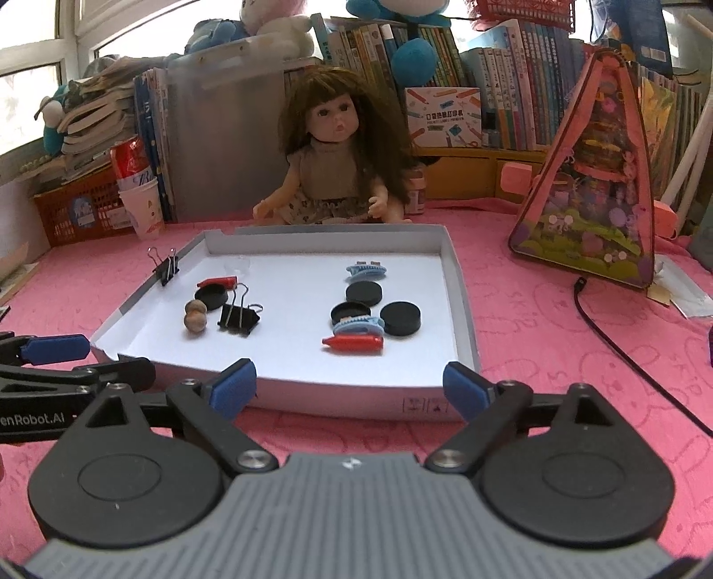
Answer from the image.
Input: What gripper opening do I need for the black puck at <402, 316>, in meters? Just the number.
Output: 0.030
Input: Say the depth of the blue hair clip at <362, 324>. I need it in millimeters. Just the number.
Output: 250
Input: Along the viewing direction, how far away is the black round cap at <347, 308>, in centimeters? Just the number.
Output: 28.7
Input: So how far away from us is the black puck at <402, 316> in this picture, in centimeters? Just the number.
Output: 26.2
